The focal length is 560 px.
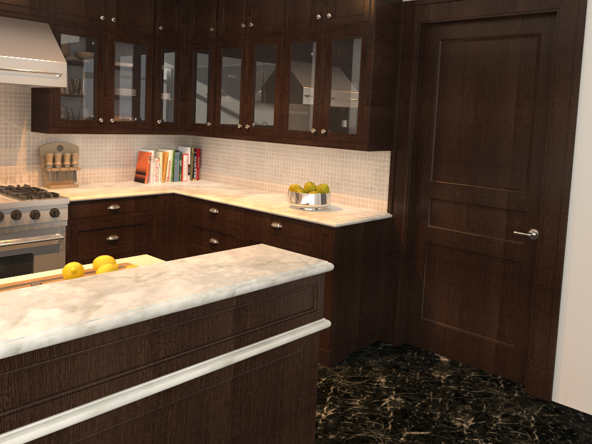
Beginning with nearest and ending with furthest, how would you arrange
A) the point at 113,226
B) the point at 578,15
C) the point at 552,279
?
the point at 578,15 → the point at 552,279 → the point at 113,226

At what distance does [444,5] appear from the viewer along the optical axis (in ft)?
11.3

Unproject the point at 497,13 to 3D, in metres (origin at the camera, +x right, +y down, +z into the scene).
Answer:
(1.19, -1.23, 3.21)

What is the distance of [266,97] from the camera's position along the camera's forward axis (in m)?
4.17

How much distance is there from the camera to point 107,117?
435 centimetres

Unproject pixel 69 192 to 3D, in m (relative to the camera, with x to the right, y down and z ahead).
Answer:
(-1.68, -0.22, 4.15)

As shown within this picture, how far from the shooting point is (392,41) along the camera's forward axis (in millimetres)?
3614

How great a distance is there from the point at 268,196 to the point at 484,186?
64.9 inches

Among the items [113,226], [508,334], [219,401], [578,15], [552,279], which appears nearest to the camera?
[219,401]

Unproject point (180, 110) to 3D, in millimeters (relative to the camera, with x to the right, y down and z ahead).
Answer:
(-1012, -974, 4835)

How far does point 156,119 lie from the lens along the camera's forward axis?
184 inches

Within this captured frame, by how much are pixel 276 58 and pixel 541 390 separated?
9.05 feet

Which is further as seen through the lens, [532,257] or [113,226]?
[113,226]

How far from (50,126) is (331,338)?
2.50 metres

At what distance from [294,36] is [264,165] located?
118 cm

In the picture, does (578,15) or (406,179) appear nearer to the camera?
(578,15)

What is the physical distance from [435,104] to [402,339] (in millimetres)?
1633

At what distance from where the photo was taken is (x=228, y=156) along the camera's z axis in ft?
16.4

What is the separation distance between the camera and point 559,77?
3031 mm

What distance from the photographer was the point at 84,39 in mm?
4111

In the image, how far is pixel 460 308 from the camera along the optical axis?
3.73 meters

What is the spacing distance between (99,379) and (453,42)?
3.07m

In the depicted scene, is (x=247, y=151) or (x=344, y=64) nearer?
(x=344, y=64)
